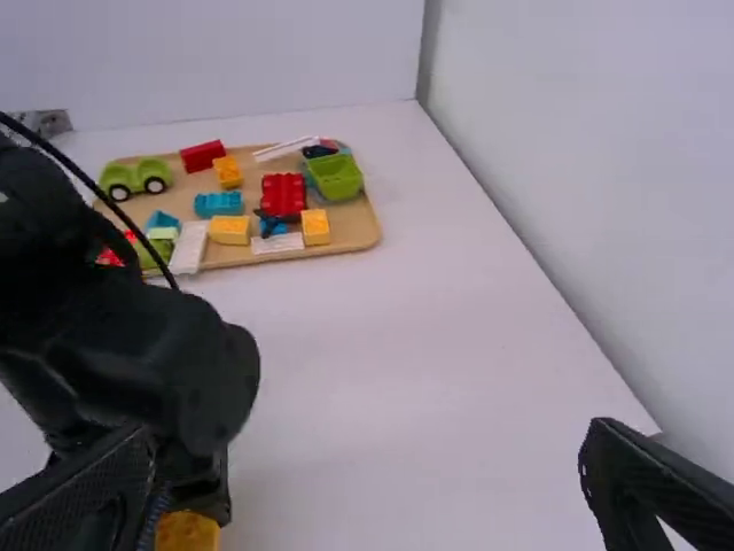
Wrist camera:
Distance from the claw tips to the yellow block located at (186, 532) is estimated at 28.2 centimeters.
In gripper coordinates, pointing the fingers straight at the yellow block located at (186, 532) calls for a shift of 12.6 centimeters left and 21.6 centimeters down.
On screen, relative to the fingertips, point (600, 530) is lower.
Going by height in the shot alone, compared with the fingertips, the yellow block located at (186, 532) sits lower.
